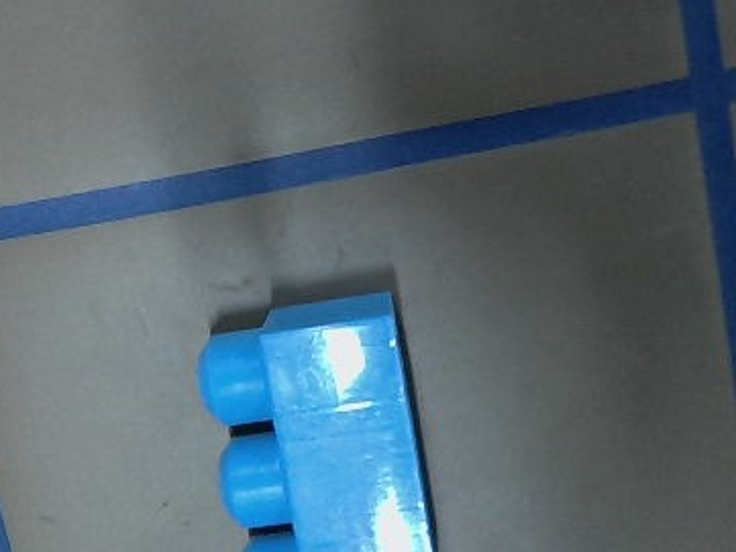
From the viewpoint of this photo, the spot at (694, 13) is 0.27 m away.
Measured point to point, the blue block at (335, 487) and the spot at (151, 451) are 0.07 m apart.
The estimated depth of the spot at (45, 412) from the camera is 0.29 m.
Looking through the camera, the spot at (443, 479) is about 0.30 m away.
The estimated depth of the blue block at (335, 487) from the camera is 0.26 m.
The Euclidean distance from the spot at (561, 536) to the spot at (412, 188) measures 0.12 m.
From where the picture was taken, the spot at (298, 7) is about 0.27 m away.
